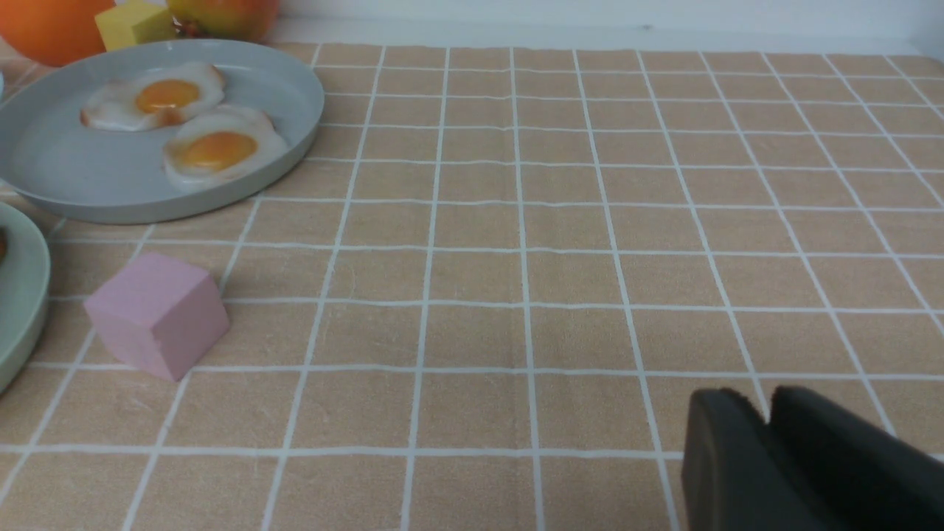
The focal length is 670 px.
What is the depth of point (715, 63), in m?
0.509
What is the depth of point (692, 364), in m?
0.294
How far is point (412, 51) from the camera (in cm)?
51.1
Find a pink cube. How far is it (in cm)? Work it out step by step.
Location: (156, 313)
Edge pixels: (116, 357), (203, 269)
Size in the image = √((203 − 116)² + (357 − 269)²) = 124 px
Real size ≈ 5.2 cm
Depth = focal length × real size / size in the image = 670 × 5.2 / 124 = 28.1 cm
